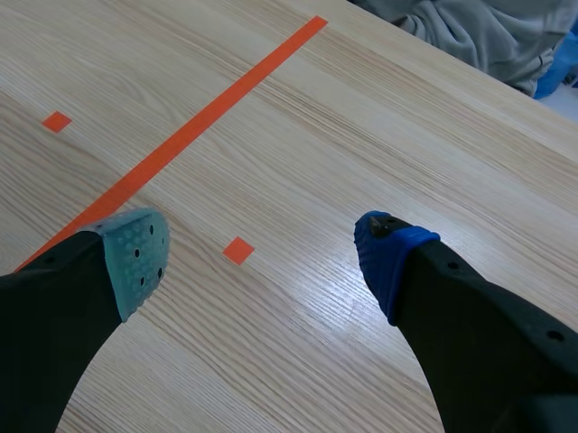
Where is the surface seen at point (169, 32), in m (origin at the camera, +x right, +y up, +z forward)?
(-0.150, 0.219, 0.419)

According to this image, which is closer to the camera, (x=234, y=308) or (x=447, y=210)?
(x=234, y=308)

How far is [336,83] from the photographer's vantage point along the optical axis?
421mm

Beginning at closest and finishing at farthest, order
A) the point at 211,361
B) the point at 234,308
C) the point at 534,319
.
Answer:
1. the point at 534,319
2. the point at 211,361
3. the point at 234,308

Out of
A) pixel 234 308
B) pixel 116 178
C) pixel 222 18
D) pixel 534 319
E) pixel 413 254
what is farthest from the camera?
pixel 222 18

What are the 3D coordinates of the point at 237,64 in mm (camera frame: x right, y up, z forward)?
(-67, 175, 410)

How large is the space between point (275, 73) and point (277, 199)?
0.171m

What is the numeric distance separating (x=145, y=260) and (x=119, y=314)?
0.060ft

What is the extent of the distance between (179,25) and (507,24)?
0.502m

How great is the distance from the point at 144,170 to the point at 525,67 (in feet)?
1.887

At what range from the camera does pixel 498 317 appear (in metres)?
0.072

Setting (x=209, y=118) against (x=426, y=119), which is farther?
(x=426, y=119)

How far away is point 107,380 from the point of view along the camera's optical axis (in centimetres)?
24.5

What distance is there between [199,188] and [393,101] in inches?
9.93

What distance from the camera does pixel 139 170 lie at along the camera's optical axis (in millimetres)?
327

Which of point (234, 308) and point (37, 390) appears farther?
point (234, 308)

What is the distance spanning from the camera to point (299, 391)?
0.855 ft

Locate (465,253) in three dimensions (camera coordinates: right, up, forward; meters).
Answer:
(0.164, -0.038, 0.337)

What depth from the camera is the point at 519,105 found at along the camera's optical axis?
454mm

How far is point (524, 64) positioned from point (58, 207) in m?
0.658

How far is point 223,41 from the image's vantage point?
42.5 cm

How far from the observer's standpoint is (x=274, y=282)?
0.973ft

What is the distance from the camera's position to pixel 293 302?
0.291 metres
